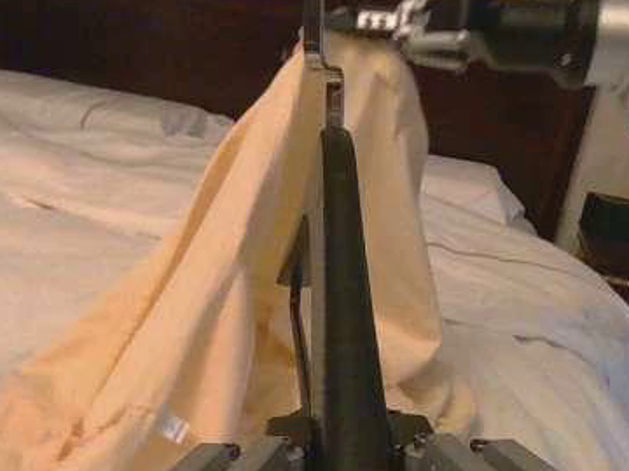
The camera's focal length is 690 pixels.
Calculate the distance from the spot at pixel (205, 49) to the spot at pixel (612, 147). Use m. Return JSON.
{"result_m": 1.17}
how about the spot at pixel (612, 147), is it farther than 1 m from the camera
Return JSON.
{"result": true}
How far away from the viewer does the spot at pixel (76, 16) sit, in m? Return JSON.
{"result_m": 2.14}
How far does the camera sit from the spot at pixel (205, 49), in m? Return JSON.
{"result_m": 2.06}
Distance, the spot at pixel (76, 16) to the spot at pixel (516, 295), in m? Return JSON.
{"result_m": 1.76}
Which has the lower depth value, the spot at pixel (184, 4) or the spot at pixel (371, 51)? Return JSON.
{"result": "spot at pixel (371, 51)"}
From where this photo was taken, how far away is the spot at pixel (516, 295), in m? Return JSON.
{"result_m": 0.90}
